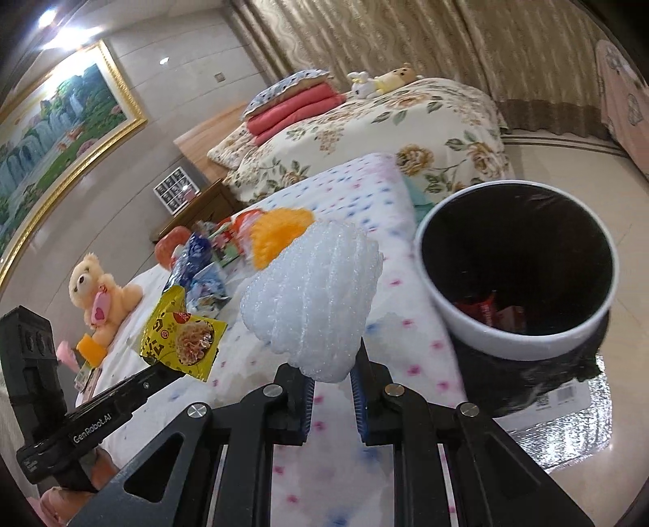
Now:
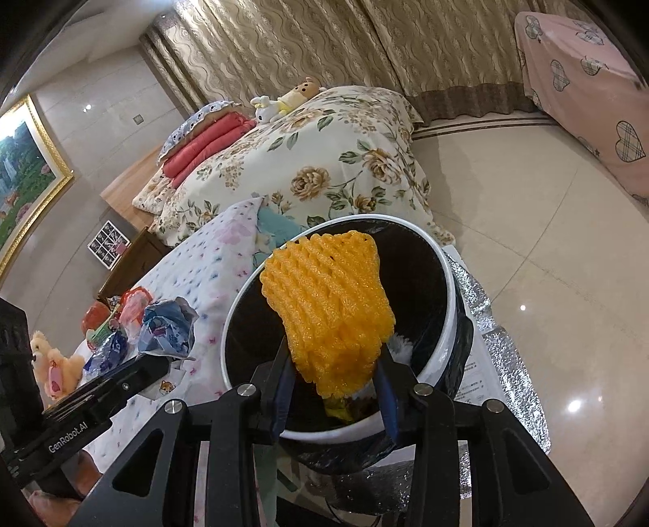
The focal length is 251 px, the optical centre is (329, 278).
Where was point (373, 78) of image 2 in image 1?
[463, 76]
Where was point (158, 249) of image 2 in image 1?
[229, 202]
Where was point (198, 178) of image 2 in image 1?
[287, 138]
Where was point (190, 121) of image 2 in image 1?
[282, 84]
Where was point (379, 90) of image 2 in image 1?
[472, 89]
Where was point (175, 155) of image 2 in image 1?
[262, 113]
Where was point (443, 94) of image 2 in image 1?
[527, 105]
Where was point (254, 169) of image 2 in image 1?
[354, 138]
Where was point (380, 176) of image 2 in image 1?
[482, 169]
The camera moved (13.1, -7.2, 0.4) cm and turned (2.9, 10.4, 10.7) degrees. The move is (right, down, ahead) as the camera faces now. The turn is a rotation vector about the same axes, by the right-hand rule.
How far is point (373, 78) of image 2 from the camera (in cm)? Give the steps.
Same point in image 1: (463, 76)
Lens distortion: too large to triangulate
Depth by eye: about 131.3 cm
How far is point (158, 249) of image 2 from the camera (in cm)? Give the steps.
Same point in image 1: (229, 202)
Lens distortion: too large to triangulate
Depth by eye: about 127.4 cm
